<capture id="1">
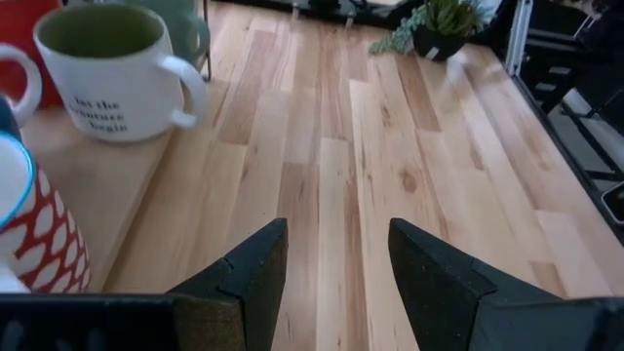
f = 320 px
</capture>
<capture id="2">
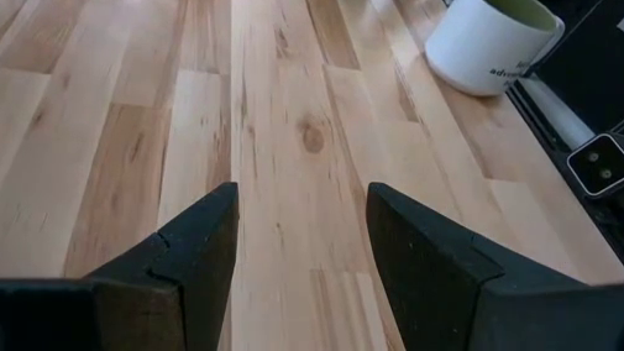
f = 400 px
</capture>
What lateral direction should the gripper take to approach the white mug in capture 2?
right
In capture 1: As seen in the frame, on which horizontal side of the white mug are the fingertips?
right
